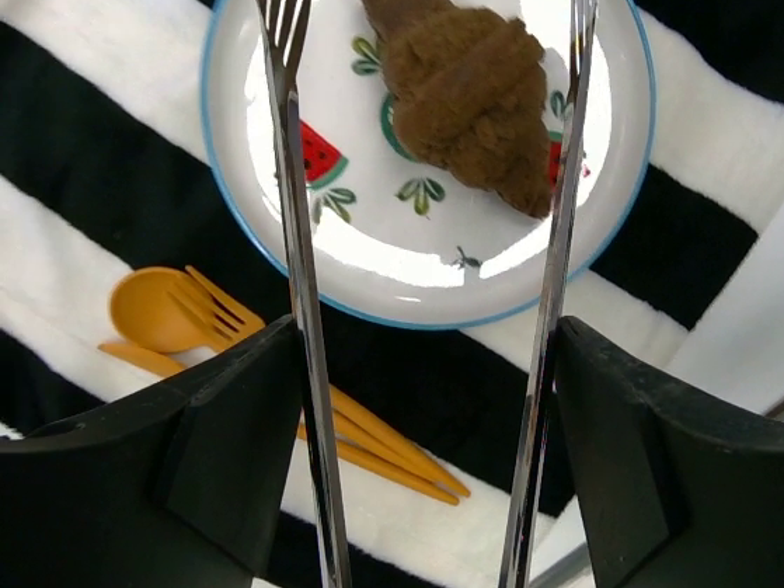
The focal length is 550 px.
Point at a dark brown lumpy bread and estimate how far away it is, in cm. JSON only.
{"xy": [463, 70], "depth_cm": 21.2}
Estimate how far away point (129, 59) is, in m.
0.245
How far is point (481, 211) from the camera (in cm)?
26.5
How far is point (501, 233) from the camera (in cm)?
26.6
